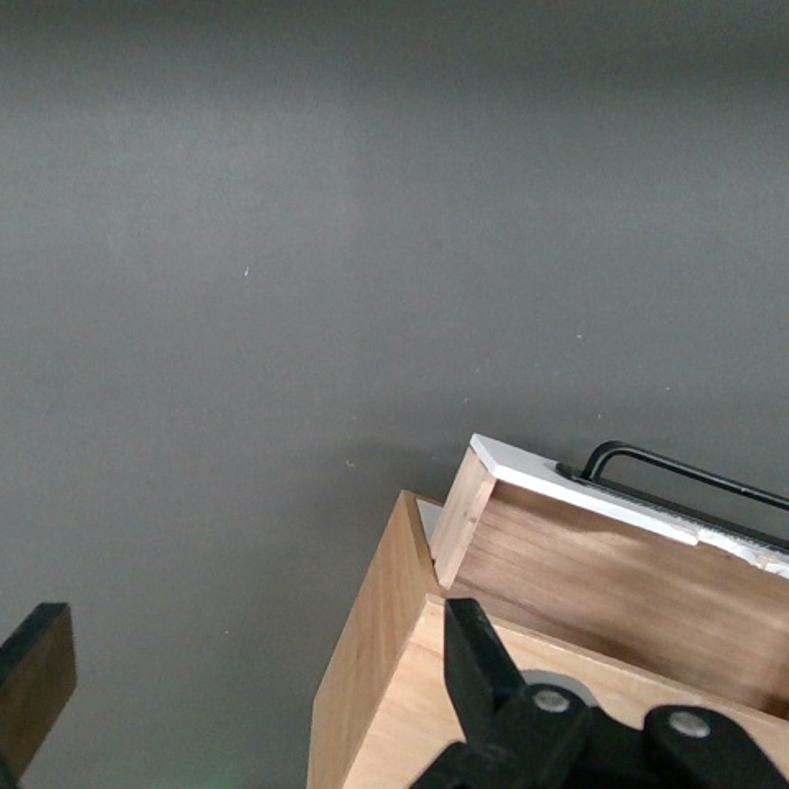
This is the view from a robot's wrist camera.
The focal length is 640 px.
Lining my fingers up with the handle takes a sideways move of 21.9cm to the right.
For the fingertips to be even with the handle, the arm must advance 27.6cm.
